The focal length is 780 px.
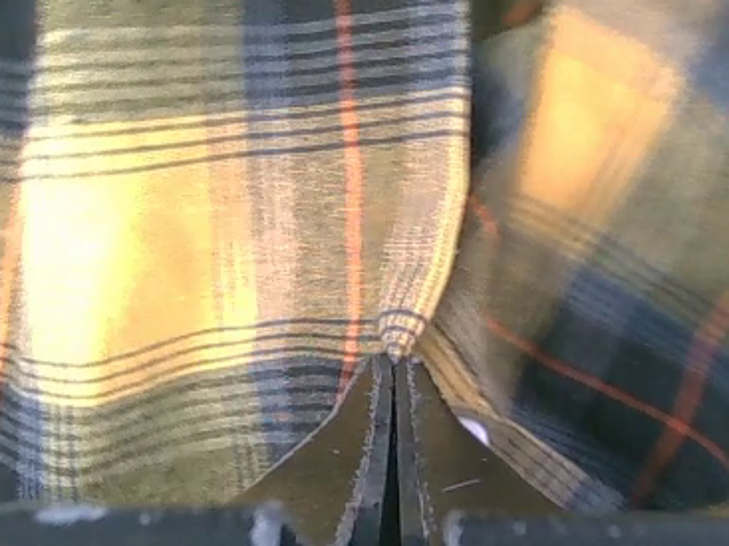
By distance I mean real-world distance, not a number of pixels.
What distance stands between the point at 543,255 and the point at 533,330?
0.021 metres

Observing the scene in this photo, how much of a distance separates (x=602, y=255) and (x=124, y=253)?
0.412 ft

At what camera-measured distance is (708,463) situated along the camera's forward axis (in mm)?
207

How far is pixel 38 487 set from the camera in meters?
0.183

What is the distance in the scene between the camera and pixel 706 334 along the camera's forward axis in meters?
0.212

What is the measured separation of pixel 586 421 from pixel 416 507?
0.146 meters

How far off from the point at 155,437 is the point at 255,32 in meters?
0.098

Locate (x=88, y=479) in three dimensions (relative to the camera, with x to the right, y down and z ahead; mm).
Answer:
(-64, 48, 181)

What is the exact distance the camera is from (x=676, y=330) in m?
0.212

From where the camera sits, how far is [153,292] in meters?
0.183

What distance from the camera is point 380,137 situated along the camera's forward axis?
0.181 meters

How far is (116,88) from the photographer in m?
0.183

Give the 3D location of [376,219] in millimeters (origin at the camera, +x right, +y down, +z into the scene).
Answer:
(2, -13, 180)

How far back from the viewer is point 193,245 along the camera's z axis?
184mm

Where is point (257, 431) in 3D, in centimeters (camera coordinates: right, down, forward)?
(-2.5, 3.7, 18.2)

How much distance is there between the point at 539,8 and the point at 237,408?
0.135 metres

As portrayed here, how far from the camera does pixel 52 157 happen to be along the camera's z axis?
7.23 inches

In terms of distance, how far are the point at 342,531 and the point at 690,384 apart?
0.550 ft
